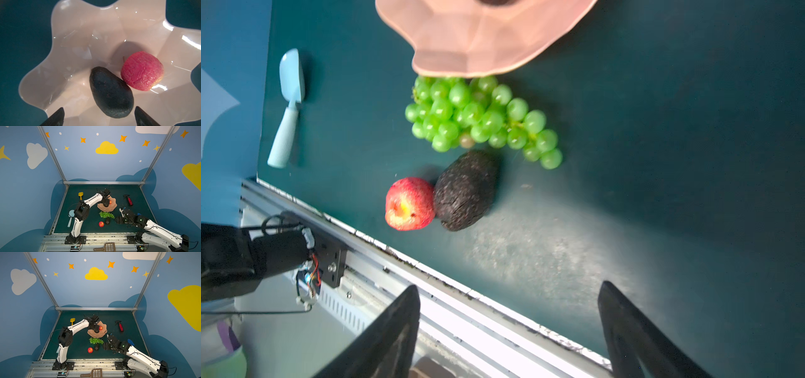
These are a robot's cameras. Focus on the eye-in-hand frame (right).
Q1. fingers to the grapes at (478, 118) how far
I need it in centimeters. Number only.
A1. 13.8

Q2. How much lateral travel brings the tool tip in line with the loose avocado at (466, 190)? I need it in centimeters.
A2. 3.1 left

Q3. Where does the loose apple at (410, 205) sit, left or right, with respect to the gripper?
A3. left

